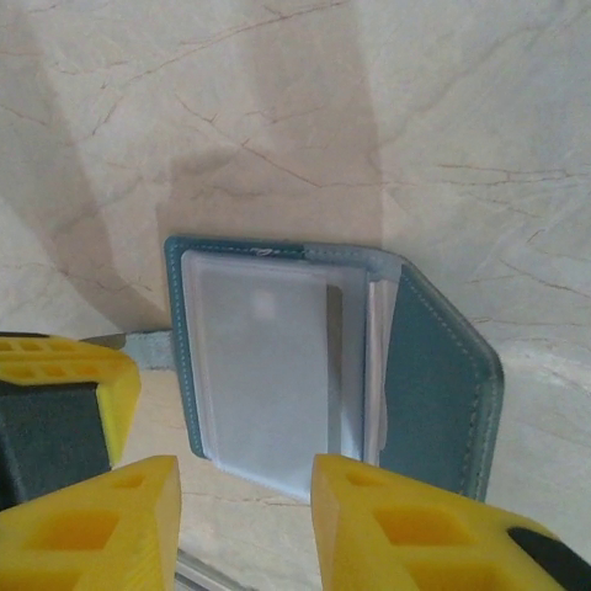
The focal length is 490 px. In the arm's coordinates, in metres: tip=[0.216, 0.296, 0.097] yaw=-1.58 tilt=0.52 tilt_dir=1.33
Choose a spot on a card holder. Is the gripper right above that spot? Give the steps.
Card holder: pixel (314, 347)
Spot straight below the gripper: (357, 337)
Offset right in the image ≈ -0.014 m
Offset up in the image ≈ -0.007 m
Image right, in the arm's axes = (cos(yaw), sin(yaw)) = (cos(-1.58), sin(-1.58)) = (-0.009, -1.000)
Image up, in the arm's axes = (-sin(yaw), cos(yaw)) = (1.000, -0.009)
Move = offset right × image right + offset up × image up = -0.014 × (-0.009, -1.000) + (-0.007) × (1.000, -0.009) = (-0.007, 0.014) m
New position = tip + move = (0.216, 0.296) + (-0.007, 0.014) = (0.209, 0.310) m
Distance to move = √((-0.007)² + 0.014²) = 0.016 m
Lined up (within 0.02 m)? 0.016 < 0.02, so yes
